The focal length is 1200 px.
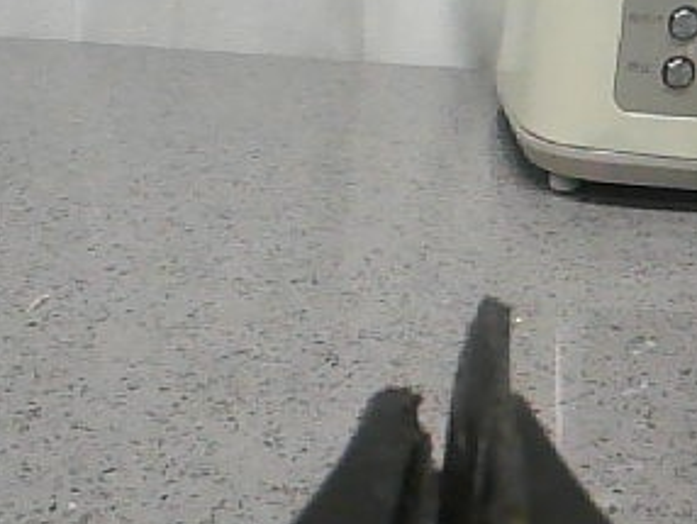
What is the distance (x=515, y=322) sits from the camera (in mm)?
401

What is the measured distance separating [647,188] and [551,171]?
0.052 meters

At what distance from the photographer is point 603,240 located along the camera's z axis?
475 mm

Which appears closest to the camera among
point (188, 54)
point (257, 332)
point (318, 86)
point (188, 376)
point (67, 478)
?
point (67, 478)

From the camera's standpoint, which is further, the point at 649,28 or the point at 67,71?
the point at 67,71

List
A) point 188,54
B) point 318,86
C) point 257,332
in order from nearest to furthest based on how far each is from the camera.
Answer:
point 257,332
point 318,86
point 188,54

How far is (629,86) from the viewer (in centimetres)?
48.8

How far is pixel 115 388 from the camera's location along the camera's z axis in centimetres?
35.2

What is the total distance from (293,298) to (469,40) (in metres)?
0.383

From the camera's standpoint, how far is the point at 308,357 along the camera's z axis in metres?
0.374

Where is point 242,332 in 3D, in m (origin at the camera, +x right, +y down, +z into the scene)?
(-0.033, 0.022, 0.387)

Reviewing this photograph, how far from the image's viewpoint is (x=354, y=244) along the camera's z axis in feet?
1.515

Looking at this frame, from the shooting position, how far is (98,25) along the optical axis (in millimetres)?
763

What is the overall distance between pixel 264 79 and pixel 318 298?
0.312m

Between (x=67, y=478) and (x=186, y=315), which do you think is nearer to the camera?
(x=67, y=478)

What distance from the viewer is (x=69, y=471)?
312 millimetres

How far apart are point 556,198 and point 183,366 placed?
0.217 meters

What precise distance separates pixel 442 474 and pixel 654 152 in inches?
16.42

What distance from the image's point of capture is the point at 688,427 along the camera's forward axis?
338 mm

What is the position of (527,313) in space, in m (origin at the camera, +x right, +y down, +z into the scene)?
(0.061, 0.018, 0.407)

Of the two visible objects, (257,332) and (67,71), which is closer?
(257,332)

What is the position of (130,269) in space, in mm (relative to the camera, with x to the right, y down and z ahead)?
(-76, 2, 433)

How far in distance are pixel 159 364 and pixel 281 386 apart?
0.039 m
